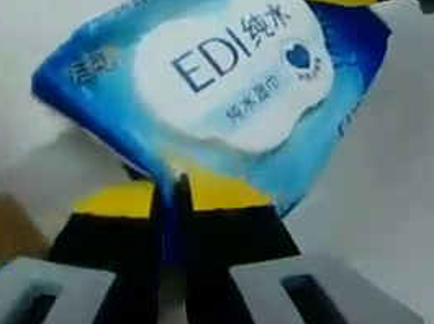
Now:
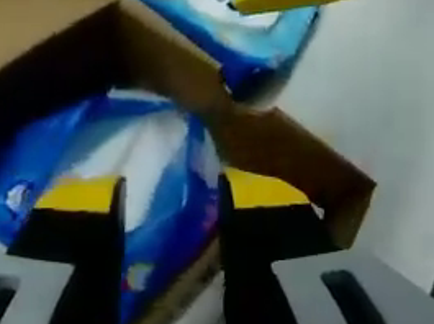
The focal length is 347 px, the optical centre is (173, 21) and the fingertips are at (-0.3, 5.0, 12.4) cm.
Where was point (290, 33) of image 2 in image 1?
[306, 155]
